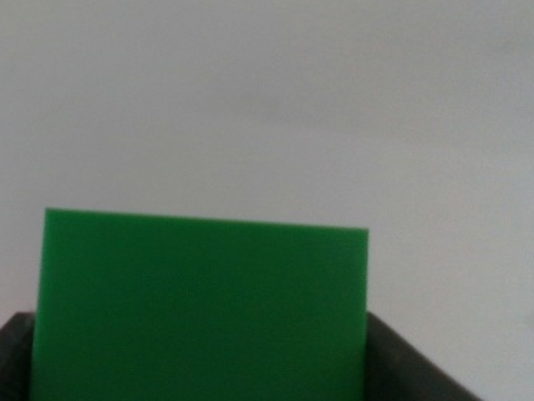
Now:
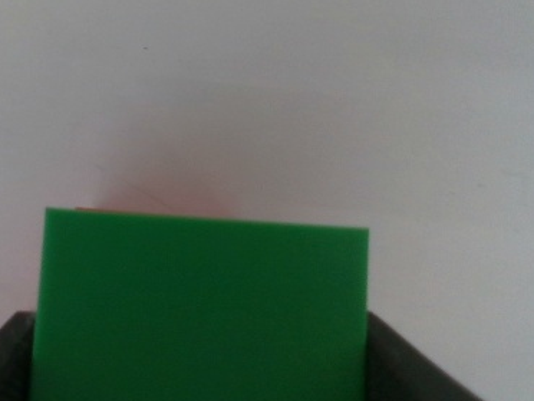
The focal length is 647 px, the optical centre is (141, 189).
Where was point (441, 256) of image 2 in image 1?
out of view
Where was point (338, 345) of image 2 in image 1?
on the gripper
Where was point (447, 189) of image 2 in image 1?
hidden
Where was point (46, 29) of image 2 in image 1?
[14, 198]
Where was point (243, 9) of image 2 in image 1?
[174, 188]
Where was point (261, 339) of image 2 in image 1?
moved
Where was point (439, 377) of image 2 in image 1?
on the gripper
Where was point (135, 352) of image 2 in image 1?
moved
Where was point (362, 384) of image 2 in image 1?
on the gripper
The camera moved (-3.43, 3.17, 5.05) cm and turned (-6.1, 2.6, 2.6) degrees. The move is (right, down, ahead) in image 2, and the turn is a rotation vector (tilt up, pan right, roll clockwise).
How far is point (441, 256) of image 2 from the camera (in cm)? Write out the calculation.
Match in image 1: out of view, so can't triangulate
Estimated depth ≈ 21.8 cm
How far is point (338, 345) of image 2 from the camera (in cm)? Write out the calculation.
Match in image 1: it moves with the camera, so can't triangulate
Estimated depth ≈ 10.2 cm
